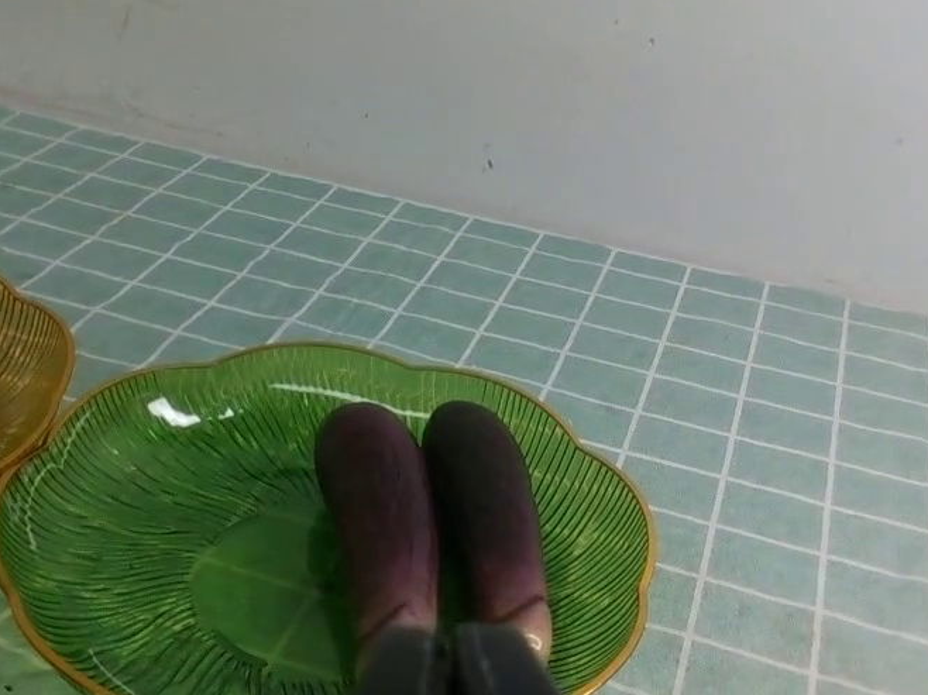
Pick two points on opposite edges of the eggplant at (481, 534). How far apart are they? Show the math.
Actual size ≈ 3.7 cm
Endpoints: (446, 541), (539, 523)
Apparent size = sqrt((539 - 446)^2 + (541 - 523)^2) = 95 px
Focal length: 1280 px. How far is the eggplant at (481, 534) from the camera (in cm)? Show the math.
Distance = focal length * actual size / apparent size = 1280 * 3.7 / 95 = 49.9 cm
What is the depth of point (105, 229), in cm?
78.6
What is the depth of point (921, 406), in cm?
69.9
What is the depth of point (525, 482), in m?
0.527
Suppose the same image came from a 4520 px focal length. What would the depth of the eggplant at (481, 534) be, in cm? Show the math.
Distance = focal length * actual size / apparent size = 4520 * 3.7 / 95 = 176.0 cm
